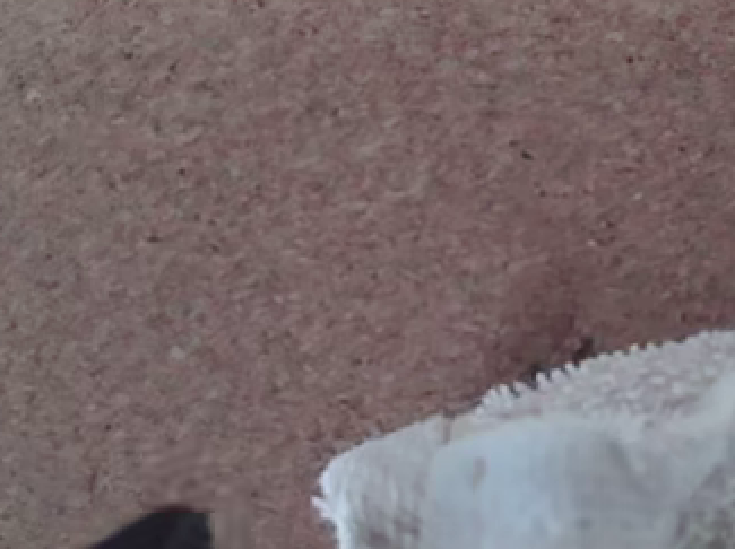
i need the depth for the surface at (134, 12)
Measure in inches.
6.1 in
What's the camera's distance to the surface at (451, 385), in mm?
147 mm
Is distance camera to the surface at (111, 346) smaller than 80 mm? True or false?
false
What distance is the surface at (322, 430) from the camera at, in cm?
14.9 cm
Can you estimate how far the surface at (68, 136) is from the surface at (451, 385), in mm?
58 mm
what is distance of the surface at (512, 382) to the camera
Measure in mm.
146 mm
